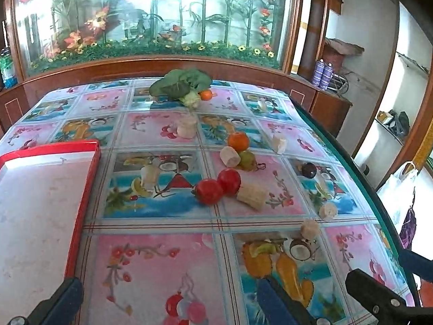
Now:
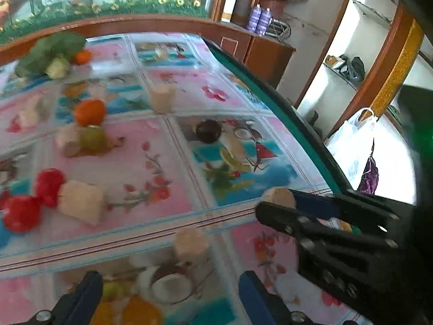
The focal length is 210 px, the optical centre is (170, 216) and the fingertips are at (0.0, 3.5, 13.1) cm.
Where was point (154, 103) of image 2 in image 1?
[273, 146]
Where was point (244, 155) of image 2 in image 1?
[327, 189]
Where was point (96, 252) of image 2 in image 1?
[259, 226]
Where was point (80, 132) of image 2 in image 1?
[239, 153]
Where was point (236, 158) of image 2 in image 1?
[324, 190]
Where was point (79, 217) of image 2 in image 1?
[250, 204]
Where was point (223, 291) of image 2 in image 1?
[325, 259]
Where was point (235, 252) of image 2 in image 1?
[328, 240]
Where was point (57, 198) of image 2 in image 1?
[238, 188]
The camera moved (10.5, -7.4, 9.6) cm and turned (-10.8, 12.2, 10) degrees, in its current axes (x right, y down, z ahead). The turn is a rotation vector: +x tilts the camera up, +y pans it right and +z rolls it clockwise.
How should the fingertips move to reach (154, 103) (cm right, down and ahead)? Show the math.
In image 1: (273, 146)
Lens distortion: too large to triangulate
Estimated depth ≈ 22.2 cm
Right of the camera ≈ -1.8 cm
Down from the camera ≈ -13.4 cm
From the fingertips = (right, down, depth) - fingertips = (-1.8, -13.4, 22.2) - (0.0, 3.5, 13.1) = (-1.8, -16.9, 9.1) cm
Between the fingers? no
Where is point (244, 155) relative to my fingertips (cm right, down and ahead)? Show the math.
In image 1: (327, 189)
Lens distortion: too large to triangulate
Estimated depth ≈ 21.4 cm
Right of the camera ≈ 8.2 cm
Down from the camera ≈ -6.8 cm
From the fingertips = (right, down, depth) - fingertips = (8.2, -6.8, 21.4) - (0.0, 3.5, 13.1) = (8.2, -10.3, 8.3) cm
Between the fingers? no
